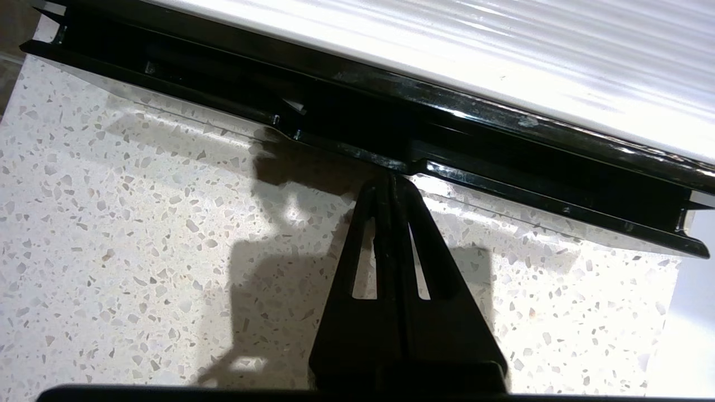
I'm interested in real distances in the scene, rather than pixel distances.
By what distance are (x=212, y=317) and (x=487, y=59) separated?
0.489 ft

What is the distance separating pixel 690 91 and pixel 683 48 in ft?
0.04

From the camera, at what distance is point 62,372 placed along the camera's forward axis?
0.16m

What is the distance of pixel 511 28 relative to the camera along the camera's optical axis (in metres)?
0.10

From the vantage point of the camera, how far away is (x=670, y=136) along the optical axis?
95mm

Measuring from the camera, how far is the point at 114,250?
16.5cm

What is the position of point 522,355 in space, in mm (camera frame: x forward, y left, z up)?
(159, -72, -65)

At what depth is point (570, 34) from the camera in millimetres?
98

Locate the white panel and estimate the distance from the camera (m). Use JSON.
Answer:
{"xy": [447, 44], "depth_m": 0.098}

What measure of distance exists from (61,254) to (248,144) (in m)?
0.10

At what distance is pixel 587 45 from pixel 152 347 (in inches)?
7.81

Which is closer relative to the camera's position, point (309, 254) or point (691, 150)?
point (691, 150)

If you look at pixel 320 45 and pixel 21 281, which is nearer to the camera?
pixel 320 45

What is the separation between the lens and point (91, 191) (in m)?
0.17

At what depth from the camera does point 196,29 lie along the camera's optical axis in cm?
10.1

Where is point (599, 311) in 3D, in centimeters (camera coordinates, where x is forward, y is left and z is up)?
(16.0, -10.7, -4.6)

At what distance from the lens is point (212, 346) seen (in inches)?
6.37
